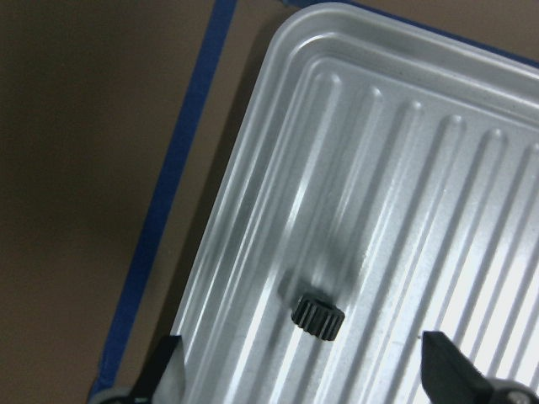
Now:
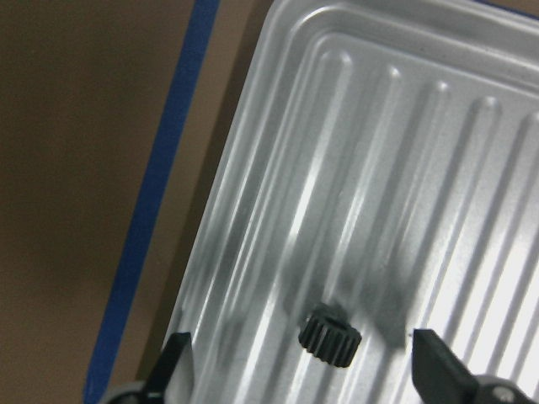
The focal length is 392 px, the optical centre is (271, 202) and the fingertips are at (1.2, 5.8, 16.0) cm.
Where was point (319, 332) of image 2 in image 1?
[309, 311]
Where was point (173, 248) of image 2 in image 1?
[183, 239]
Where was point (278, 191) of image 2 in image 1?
[276, 191]
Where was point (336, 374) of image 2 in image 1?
[323, 349]
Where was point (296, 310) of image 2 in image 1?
[289, 294]
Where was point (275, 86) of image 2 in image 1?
[276, 101]
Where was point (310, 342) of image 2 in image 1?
[301, 320]
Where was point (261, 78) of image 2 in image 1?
[264, 95]
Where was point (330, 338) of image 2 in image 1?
[318, 316]
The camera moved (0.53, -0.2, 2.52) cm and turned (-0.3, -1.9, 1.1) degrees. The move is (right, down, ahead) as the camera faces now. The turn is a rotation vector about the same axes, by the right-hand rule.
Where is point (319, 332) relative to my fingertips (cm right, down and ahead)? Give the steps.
In image 1: (309, 311)
Lens distortion: small
Corrected for the turn = (309, 311) rotated by (0.3, 1.9, -1.1) degrees = (324, 308)
Disparity in y = 308 - 332 = -24 px
Pixels from centre = 308 - 202 = 106 px
Depth = (focal length * move down - pixels from centre * move ahead) / disparity = (392 * (-0.2) - 106 * 2.52) / (-24) = (-78.4 - 267.12) / (-24) = -345.52 / (-24) = 14.4 cm
Right of the camera = (x - centre x) * depth / focal length = (319 - 271) * 14.4 / 392 = 1.8 cm
Down from the camera = (y - centre y) * depth / focal length = (332 - 202) * 14.4 / 392 = 4.8 cm
From the fingertips = (right, down, depth) - fingertips = (1.8, 4.8, 14.4) - (1.2, 5.8, 16.0) = (0.6, -1.0, -1.6) cm
Between the fingers? maybe
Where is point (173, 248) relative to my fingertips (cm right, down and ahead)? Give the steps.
In image 1: (183, 239)
Lens distortion: small
Corrected for the turn = (183, 239) rotated by (0.3, 1.9, -1.1) degrees = (197, 238)
Disparity in x = 197 - 173 = 24 px
Pixels from centre = 197 - 271 = -74 px
Depth = (focal length * move right - pixels from centre * move ahead) / disparity = (392 * 0.53 - (-74) * 2.52) / 24 = (207.76 - (-186.48)) / 24 = 394.24 / 24 = 16.4 cm
Right of the camera = (x - centre x) * depth / focal length = (173 - 271) * 16.4 / 392 = -4.1 cm
Down from the camera = (y - centre y) * depth / focal length = (248 - 202) * 16.4 / 392 = 1.9 cm
From the fingertips = (right, down, depth) - fingertips = (-4.1, 1.9, 16.4) - (1.2, 5.8, 16.0) = (-5.3, -3.9, 0.4) cm
Between the fingers? no
